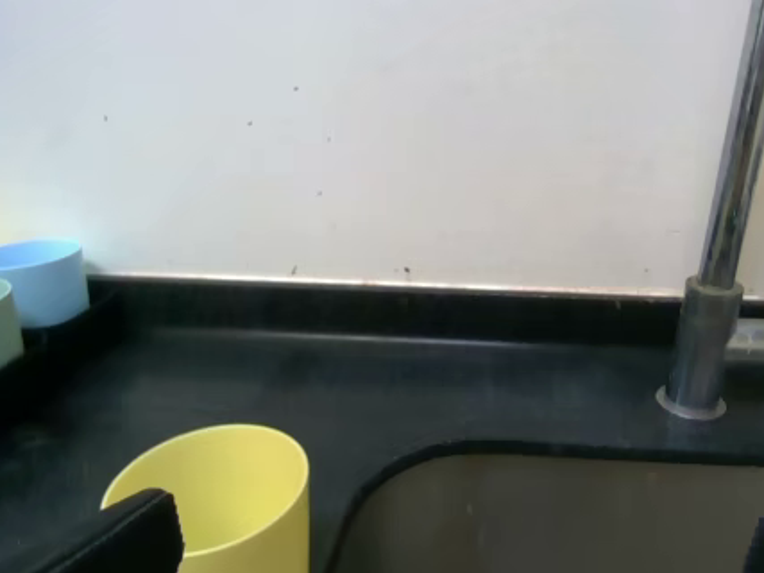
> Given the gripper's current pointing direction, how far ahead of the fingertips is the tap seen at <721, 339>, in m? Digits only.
0.283
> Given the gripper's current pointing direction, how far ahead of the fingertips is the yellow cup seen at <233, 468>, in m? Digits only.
0.133
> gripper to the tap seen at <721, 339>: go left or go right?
right
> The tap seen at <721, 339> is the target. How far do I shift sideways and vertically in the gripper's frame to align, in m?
right: 0.172 / down: 0.120
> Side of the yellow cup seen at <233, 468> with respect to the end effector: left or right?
left
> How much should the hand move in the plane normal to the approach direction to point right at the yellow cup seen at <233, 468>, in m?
left: 0.107 / down: 0.106
